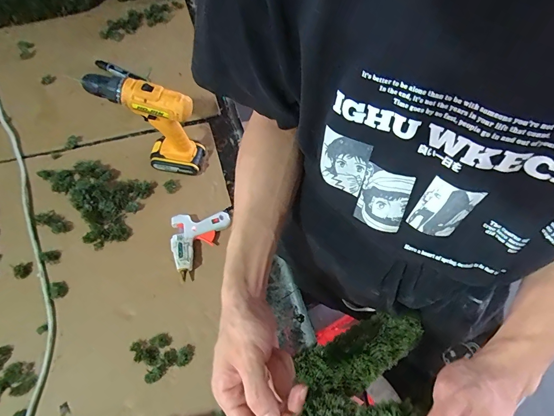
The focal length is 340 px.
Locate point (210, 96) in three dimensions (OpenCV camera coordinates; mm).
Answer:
(-164, -272, 838)

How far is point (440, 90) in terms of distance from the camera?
245 millimetres

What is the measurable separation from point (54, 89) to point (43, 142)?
0.550ft

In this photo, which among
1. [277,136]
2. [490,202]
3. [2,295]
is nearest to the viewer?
[490,202]

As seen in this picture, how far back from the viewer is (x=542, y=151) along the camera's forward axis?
0.240 m

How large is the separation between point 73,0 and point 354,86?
1.027 meters

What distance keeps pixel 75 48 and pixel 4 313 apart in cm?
70.0

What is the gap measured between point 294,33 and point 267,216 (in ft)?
0.642

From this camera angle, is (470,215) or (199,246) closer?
(470,215)

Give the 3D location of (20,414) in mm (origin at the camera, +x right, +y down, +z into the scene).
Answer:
(-413, 332, 549)

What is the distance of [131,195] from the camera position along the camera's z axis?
0.729 meters

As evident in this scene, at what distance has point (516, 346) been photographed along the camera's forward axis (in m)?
0.313

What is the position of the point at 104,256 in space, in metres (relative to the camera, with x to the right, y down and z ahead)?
(-0.346, 0.097, 0.684)

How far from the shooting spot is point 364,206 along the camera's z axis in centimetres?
35.2

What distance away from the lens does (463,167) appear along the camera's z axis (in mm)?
269

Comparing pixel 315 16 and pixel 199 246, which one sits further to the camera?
pixel 199 246

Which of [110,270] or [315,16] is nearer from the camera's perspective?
[315,16]

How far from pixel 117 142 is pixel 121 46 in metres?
0.308

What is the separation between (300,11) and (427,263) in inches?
10.35

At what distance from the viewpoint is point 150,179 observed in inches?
29.67

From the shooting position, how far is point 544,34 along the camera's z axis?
19.9 cm

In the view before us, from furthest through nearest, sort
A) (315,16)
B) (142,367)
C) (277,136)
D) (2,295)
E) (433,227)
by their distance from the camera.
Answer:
(2,295) → (142,367) → (277,136) → (433,227) → (315,16)

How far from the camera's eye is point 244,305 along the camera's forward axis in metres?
0.345
